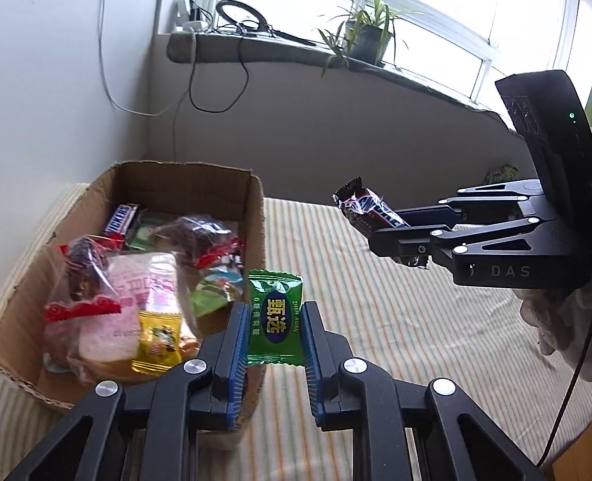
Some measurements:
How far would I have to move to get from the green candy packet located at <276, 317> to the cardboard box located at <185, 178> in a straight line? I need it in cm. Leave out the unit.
24
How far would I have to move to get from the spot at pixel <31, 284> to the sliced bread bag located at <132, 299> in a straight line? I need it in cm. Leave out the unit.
8
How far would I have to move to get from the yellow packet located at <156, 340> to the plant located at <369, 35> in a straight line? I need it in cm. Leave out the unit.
77
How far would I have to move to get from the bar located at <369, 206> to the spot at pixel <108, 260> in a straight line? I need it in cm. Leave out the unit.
20
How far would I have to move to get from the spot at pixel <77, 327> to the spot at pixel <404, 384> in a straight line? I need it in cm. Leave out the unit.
19
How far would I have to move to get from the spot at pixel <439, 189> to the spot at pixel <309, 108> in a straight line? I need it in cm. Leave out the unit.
53
